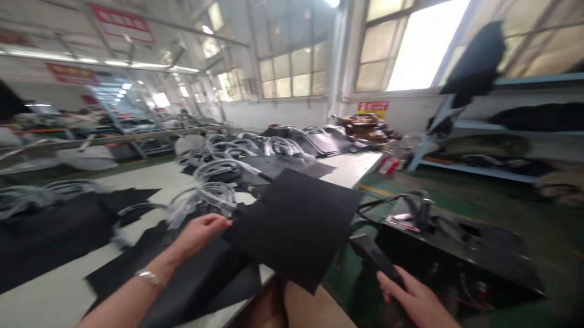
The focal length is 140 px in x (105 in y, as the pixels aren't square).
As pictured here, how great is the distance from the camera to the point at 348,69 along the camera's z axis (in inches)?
91.75

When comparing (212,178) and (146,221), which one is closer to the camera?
(146,221)

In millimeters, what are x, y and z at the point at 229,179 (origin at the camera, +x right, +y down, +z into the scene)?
(-350, 99, 782)

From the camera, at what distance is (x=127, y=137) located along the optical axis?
52.78 inches

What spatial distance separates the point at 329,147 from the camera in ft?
3.796

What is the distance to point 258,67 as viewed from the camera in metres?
3.810

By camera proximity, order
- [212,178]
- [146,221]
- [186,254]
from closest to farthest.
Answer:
[186,254], [146,221], [212,178]

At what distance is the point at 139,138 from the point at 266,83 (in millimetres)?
3818

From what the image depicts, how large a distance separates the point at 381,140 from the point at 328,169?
1361mm

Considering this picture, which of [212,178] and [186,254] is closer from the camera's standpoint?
[186,254]

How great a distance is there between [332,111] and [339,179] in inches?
40.66

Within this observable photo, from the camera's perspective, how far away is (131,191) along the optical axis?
76.7 centimetres

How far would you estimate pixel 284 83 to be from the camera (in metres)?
3.615

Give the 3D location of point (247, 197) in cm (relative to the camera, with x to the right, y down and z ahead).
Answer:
(-20.5, 18.9, 64.5)

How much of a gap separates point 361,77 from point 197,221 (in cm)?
310.5

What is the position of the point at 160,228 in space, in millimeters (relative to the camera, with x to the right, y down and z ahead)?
(-435, 273, 470)

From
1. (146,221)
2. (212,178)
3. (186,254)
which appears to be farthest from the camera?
(212,178)

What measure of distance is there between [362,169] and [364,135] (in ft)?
4.080

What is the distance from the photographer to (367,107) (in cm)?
267.9

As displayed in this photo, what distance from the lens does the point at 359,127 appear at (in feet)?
6.672

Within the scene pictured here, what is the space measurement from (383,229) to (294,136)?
3.382 ft

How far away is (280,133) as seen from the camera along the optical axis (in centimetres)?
132.7
